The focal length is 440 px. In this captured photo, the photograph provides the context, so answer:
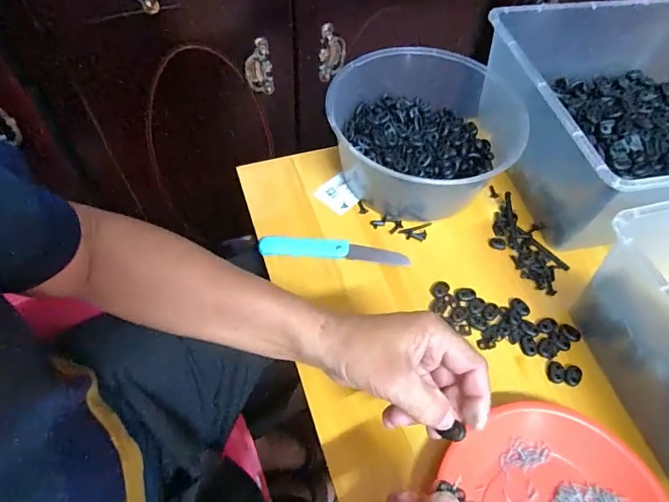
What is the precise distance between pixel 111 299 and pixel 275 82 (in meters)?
0.435

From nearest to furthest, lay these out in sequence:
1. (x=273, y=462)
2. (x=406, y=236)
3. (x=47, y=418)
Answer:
(x=47, y=418) → (x=406, y=236) → (x=273, y=462)

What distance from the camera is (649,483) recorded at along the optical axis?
0.374m

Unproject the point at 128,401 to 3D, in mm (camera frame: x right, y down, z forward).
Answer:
(-210, 153, 451)

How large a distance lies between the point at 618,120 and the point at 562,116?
0.155 m

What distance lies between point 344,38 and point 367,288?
0.387 m

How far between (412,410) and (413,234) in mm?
268

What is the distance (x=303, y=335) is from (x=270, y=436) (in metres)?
0.497

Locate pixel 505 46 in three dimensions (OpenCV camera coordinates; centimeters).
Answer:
(20.6, -24.5, 53.2)

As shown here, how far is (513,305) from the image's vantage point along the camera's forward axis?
0.480 metres

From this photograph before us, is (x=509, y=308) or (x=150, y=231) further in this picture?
(x=509, y=308)

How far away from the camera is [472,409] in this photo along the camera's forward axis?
0.312 metres

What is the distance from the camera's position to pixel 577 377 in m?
0.440

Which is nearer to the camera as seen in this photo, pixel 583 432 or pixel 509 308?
pixel 583 432

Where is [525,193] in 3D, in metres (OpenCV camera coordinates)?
(0.248, -0.075, 0.575)

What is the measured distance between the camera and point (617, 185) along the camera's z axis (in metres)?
0.399

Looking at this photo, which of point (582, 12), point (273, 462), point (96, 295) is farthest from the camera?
point (273, 462)

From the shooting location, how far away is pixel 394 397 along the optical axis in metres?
0.296

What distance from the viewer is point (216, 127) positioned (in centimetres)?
67.7

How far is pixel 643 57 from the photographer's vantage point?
64.6 cm

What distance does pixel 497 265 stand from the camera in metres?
0.510

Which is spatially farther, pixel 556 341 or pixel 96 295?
pixel 556 341

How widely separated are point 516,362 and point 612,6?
1.651 feet
